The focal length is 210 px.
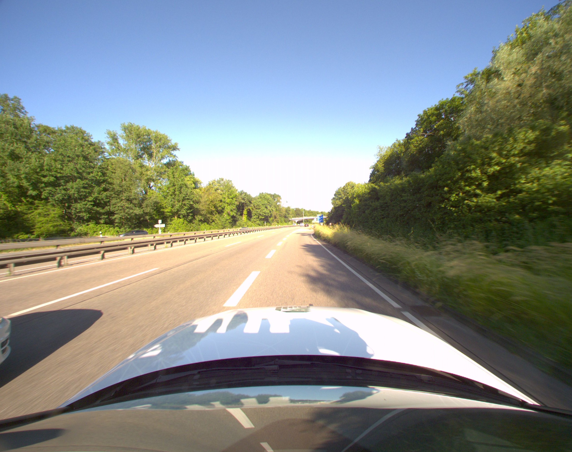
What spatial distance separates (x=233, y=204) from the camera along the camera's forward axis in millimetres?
77308

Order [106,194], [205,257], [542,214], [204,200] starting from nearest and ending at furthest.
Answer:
[542,214], [205,257], [106,194], [204,200]

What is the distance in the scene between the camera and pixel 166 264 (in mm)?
8563

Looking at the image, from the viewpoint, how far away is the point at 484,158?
28.0ft

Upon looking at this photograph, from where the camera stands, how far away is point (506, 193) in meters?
8.25

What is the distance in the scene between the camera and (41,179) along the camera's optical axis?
116 feet

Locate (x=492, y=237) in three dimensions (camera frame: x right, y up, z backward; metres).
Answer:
(7.28, -0.44, -7.68)

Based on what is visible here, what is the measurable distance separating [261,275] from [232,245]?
1050 cm

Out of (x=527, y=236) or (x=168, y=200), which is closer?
(x=527, y=236)

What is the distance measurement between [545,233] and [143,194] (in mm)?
54825

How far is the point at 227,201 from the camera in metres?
77.6

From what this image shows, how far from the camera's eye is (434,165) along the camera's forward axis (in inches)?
433

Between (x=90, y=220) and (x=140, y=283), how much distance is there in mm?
52174

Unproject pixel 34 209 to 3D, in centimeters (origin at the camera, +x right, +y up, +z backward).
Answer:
(-4098, 249, -3440)

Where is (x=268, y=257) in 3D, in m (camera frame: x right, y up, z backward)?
(-1.00, -1.49, -9.76)

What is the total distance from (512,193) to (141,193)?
170ft

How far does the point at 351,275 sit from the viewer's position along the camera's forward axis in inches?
248

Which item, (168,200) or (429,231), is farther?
(168,200)

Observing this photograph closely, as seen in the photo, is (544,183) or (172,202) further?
(172,202)

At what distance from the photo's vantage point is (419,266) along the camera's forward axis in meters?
4.81

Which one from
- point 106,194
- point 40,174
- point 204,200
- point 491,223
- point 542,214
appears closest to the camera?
point 542,214

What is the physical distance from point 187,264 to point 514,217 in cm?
1164

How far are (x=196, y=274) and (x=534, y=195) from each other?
35.2ft
